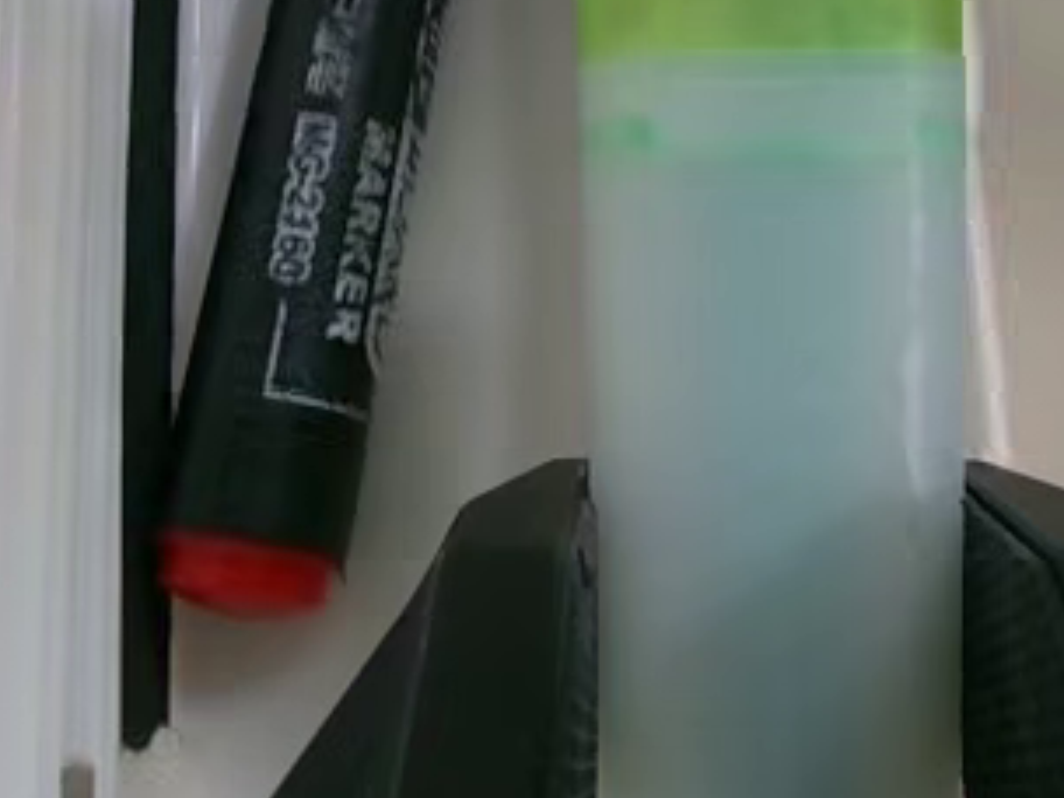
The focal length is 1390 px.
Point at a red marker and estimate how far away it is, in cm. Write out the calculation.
Location: (306, 285)
Opposite edges: (259, 62), (427, 95)
Span in the image = sqrt((427 - 259)**2 + (95 - 62)**2) = 171 px
True span ~ 1.7 cm
Distance = focal length * true span / span in the image = 1390 * 1.7 / 171 = 13.8 cm
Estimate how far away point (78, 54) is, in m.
0.12
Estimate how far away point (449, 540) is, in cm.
8.2
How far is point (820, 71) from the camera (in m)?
0.09
